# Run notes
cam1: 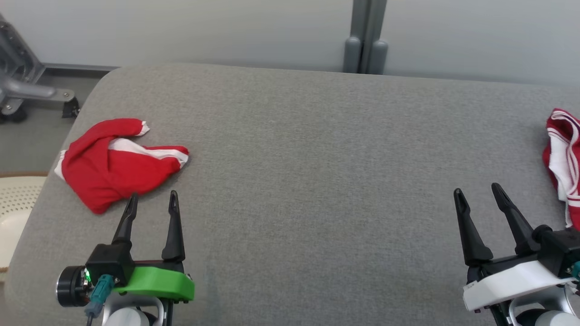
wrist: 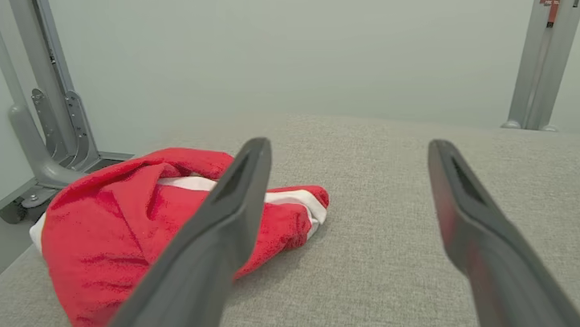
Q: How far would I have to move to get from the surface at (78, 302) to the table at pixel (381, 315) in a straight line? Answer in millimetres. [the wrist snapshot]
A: 181
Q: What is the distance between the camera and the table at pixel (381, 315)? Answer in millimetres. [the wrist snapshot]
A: 246
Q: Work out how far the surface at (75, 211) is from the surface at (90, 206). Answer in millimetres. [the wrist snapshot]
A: 10
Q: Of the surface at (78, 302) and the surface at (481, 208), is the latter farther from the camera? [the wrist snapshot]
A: no
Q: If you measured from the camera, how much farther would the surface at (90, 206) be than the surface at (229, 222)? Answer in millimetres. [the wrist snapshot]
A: 201
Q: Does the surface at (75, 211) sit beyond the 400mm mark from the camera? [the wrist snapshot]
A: no
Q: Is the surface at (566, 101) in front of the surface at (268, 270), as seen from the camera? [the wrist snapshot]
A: no
